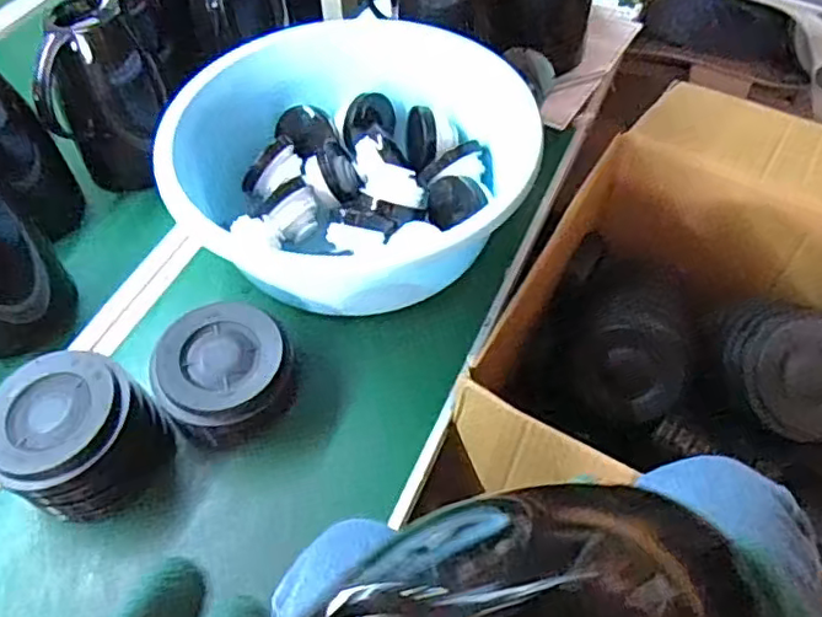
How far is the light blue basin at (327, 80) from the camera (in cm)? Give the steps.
Opposite edges: (153, 168), (540, 168)
True span ≈ 41.1 cm
Apparent span = 540 - 153 = 387 px
Focal length ≈ 720 px
Distance = focal length · true span / apparent span = 720 · 41.1 / 387 = 76.5 cm
